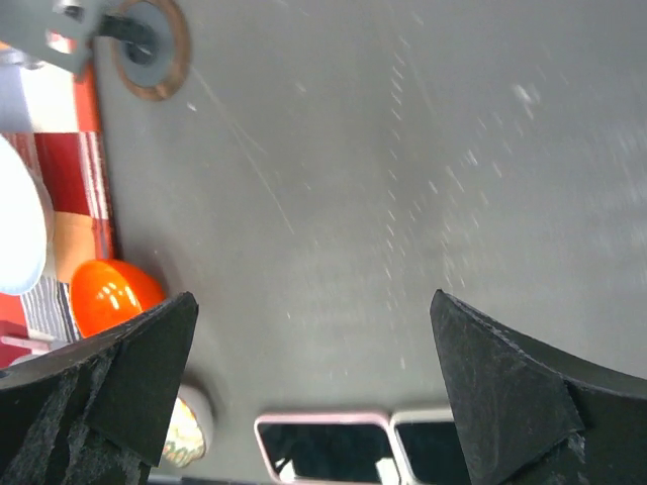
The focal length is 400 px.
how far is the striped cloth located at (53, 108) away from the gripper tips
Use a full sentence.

Measured from the fingertips, the striped cloth located at (53, 108) is 44.9 cm away.

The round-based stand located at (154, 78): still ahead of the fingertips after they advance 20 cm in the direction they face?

Yep

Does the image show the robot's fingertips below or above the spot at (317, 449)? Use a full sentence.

The robot's fingertips appear above the spot at (317, 449) in the image.

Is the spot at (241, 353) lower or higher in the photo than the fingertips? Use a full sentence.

The spot at (241, 353) is lower in the photo.

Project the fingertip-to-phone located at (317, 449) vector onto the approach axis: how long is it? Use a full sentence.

For the fingertips to be even with the phone located at (317, 449), the arm must advance 1.4 cm.

